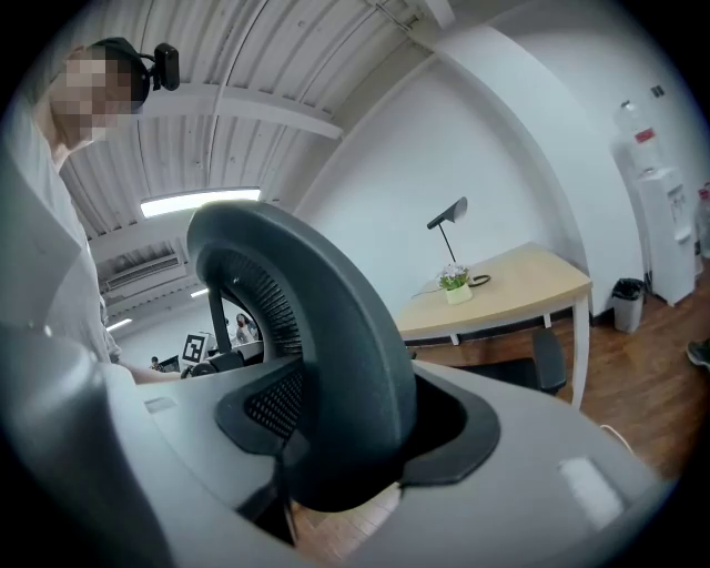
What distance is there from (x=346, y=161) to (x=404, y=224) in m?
1.05

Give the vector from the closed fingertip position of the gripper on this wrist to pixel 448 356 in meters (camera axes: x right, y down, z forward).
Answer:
(0.887, 0.706, 1.324)

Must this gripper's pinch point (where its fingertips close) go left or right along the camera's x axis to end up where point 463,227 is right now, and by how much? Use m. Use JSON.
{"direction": "right", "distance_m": 0.901}

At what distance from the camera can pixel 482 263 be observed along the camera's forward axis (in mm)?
1180

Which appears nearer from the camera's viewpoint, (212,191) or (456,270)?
(456,270)

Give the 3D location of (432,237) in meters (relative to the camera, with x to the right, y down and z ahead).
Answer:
(0.686, -0.382, 1.461)

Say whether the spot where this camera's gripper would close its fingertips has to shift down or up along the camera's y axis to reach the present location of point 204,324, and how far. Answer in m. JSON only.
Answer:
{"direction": "down", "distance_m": 0.996}

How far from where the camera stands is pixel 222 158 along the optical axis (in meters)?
1.30

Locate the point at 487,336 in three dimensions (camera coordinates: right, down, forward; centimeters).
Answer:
(125.0, 56.0, 133.7)

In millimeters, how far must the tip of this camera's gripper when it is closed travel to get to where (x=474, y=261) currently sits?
1566

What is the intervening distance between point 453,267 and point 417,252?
0.89 meters

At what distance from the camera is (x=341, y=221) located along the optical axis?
2.10 metres

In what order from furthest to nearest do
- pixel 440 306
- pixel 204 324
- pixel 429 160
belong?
pixel 204 324
pixel 429 160
pixel 440 306

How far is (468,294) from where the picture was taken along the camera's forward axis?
2.361 feet

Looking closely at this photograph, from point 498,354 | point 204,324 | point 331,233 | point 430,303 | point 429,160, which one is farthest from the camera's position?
point 204,324

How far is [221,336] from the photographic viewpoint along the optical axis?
203 millimetres

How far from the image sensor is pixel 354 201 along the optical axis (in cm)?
186.5

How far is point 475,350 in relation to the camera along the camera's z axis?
129.3 centimetres

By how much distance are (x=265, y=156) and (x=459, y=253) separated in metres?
2.44

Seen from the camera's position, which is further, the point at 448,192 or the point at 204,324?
the point at 204,324

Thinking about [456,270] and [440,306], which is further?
[440,306]

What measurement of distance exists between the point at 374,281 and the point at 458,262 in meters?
1.00

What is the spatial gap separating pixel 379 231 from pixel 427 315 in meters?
1.22

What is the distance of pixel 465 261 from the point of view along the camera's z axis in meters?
1.33

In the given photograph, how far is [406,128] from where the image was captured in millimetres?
1223

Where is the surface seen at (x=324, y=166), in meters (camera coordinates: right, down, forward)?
(-0.429, -1.415, 1.860)

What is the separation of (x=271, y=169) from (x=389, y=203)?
1692 mm
